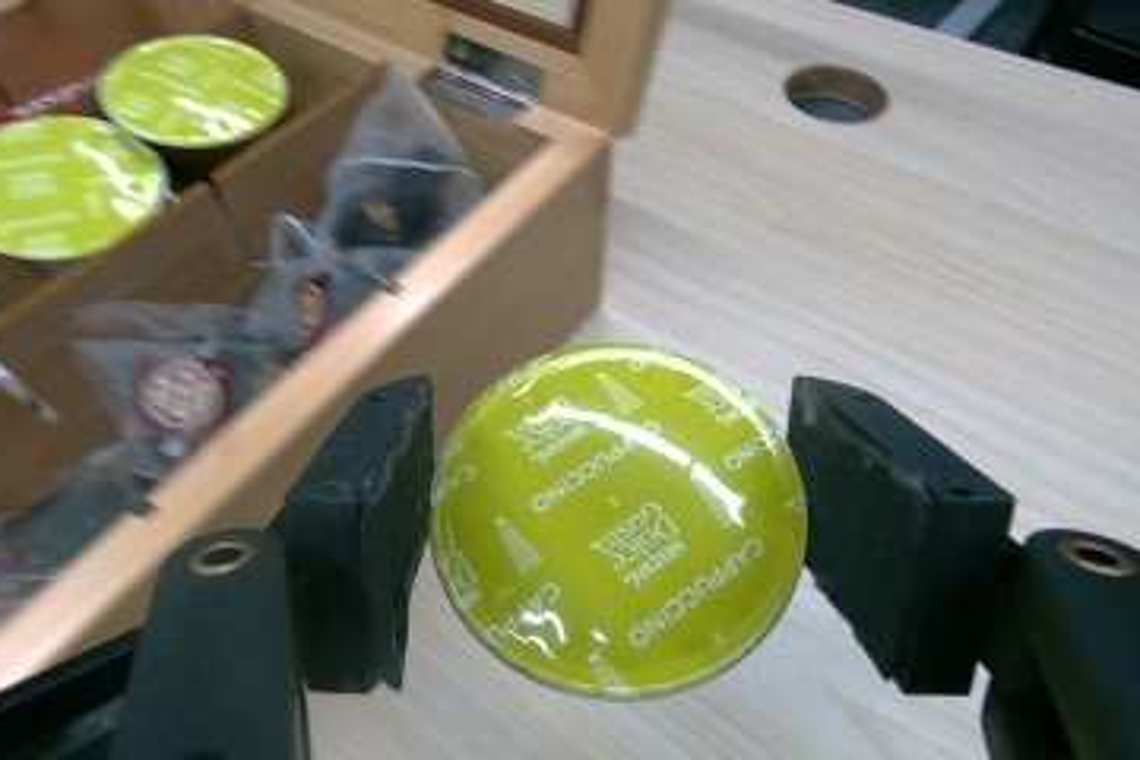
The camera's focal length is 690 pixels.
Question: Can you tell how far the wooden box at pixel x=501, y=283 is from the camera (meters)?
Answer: 0.187

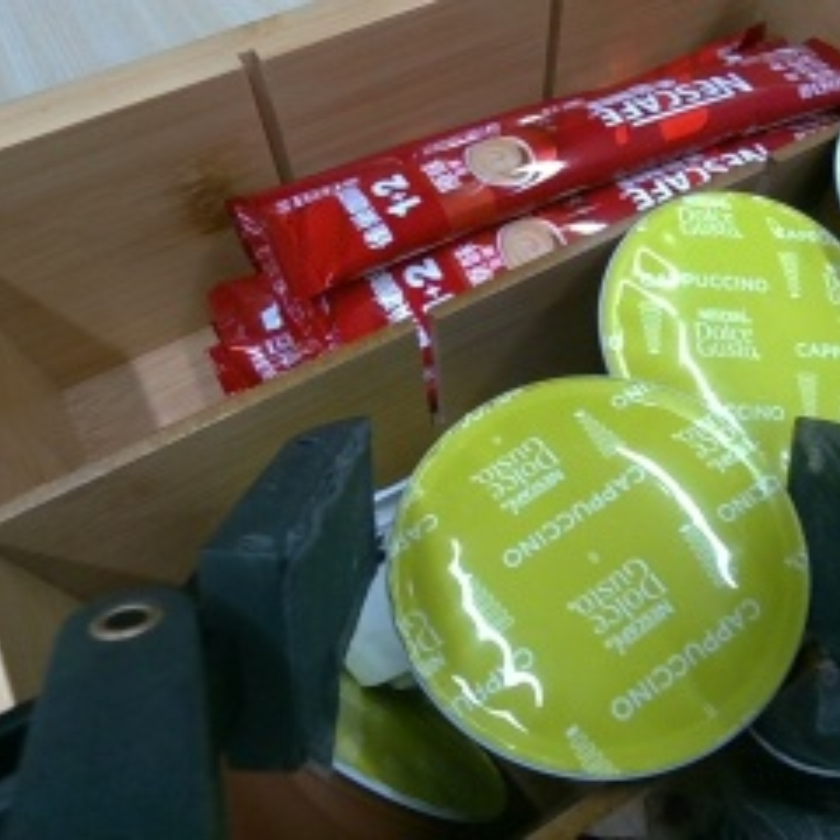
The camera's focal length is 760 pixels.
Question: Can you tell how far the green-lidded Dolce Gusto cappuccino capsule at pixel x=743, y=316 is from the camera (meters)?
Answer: 0.122

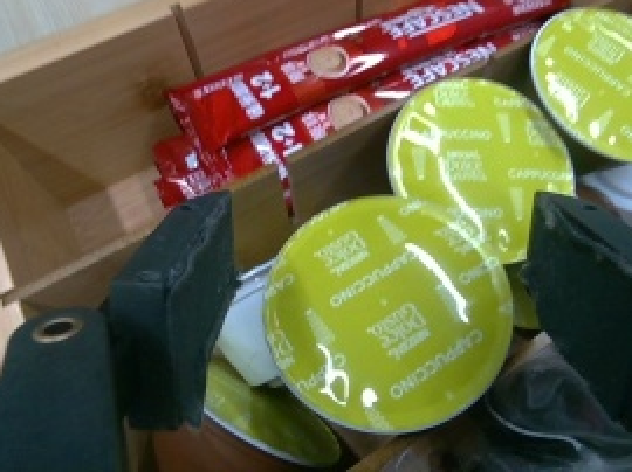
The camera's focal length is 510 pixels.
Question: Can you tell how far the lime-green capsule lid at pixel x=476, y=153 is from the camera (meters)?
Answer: 0.135

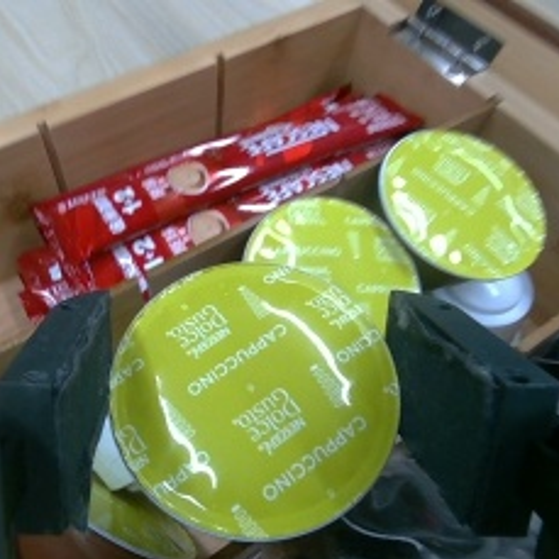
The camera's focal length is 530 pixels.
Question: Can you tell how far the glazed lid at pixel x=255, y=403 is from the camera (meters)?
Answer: 0.083

